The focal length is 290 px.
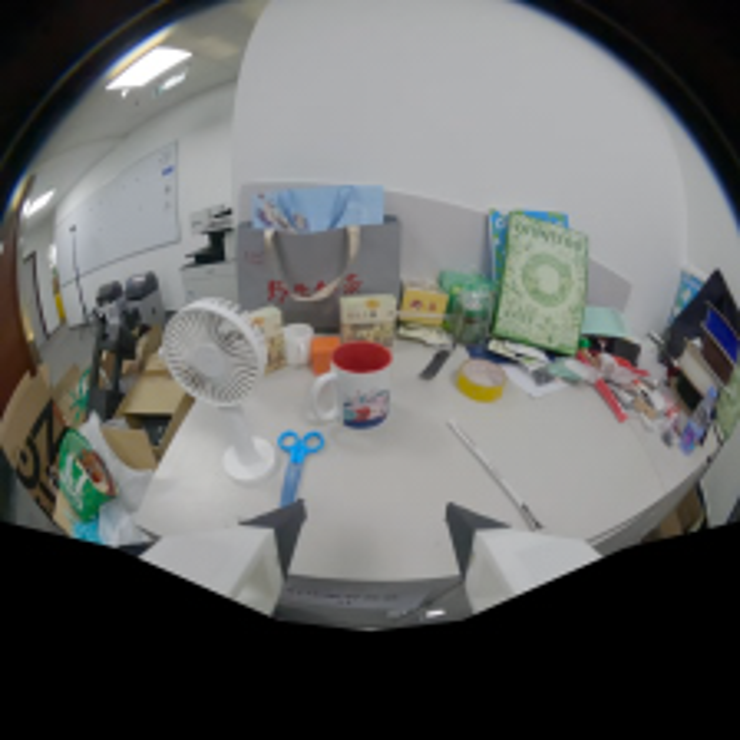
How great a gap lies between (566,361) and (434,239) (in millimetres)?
397

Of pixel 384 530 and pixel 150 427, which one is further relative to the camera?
pixel 150 427

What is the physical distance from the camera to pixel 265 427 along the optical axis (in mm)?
389

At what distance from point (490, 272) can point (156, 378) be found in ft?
5.714

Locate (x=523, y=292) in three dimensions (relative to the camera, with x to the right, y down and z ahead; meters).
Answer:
(0.322, -0.167, 0.529)

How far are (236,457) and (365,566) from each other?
0.208 meters

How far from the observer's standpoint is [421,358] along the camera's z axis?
551 mm

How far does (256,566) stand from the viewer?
7.5 centimetres

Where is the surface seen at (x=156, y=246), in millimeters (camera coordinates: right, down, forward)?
(-2167, -1282, 2102)

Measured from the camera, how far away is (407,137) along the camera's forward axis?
0.475 m

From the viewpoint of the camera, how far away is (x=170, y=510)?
0.257 meters

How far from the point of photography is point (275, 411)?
1.375 feet

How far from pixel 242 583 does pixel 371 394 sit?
0.305m

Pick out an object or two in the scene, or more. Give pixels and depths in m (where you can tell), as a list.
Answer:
- white desk fan (222,368): 0.239 m
- yellow tape roll (480,381)
- green patterned box (543,282): 0.510 m
- red-and-white mug (358,384): 0.351 m
- white table (398,470): 0.336 m
- grey tote bag (318,272): 0.493 m

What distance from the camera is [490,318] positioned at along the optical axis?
56.5cm

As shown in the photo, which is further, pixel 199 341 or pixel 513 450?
pixel 513 450

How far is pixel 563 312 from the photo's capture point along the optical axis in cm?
50.5

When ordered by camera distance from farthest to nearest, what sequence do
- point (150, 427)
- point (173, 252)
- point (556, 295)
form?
1. point (173, 252)
2. point (150, 427)
3. point (556, 295)
